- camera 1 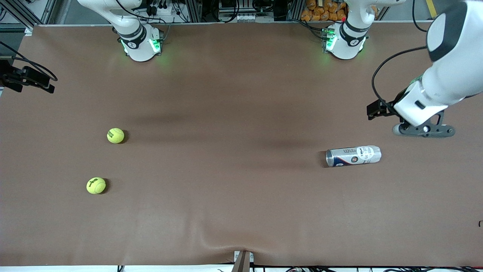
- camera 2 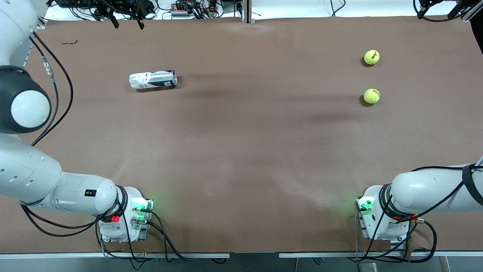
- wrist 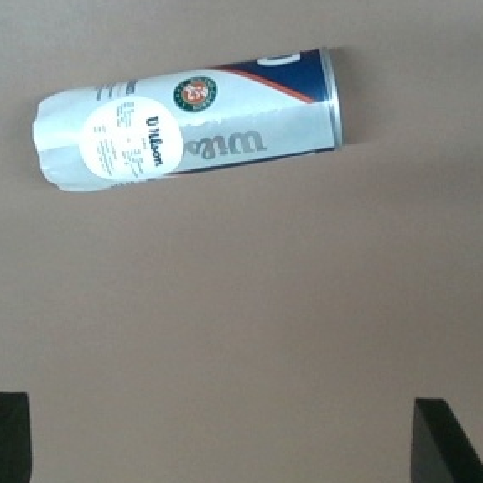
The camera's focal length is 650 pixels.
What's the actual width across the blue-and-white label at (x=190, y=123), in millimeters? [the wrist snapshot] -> About 68 millimetres.
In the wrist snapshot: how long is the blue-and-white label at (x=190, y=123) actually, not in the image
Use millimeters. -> Best guess, 211 millimetres.
